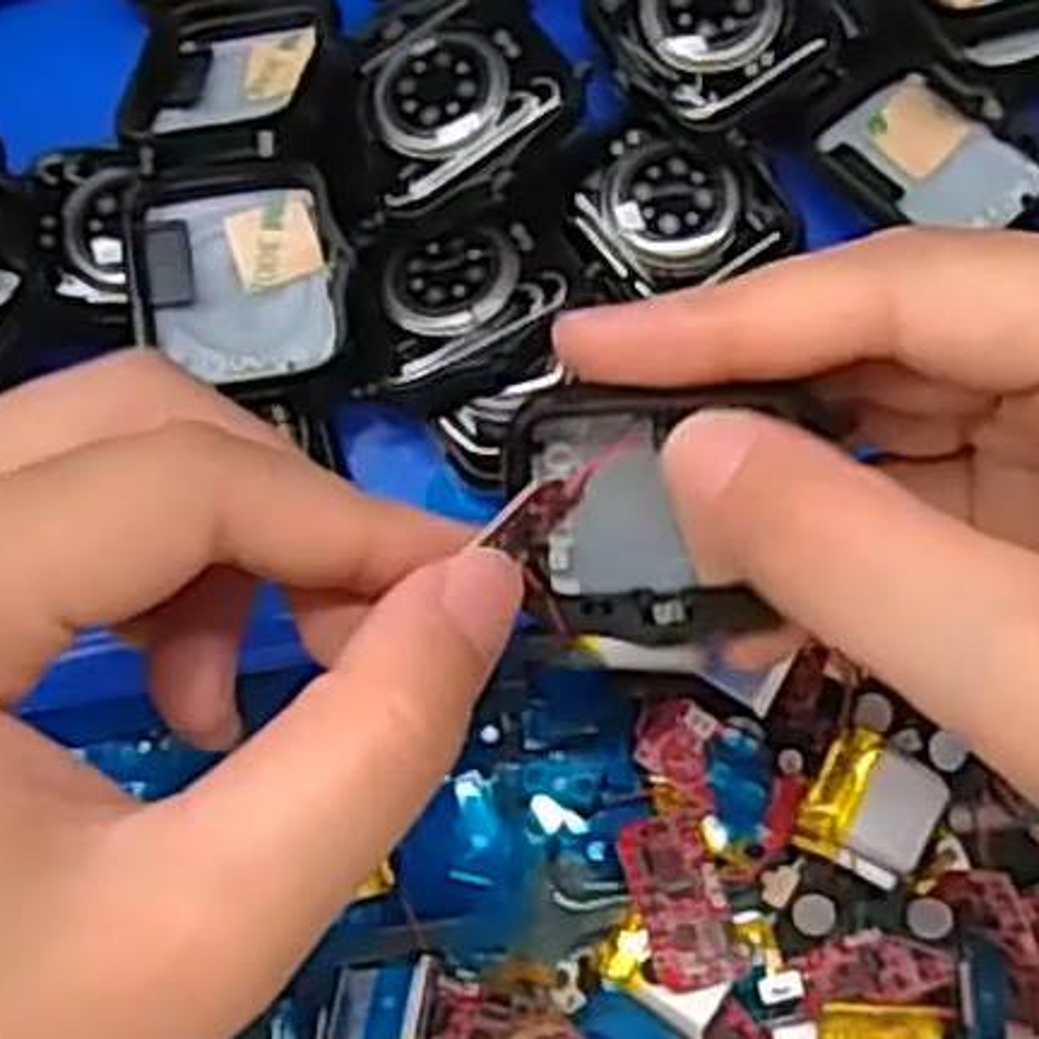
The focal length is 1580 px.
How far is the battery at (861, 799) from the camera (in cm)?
26.0
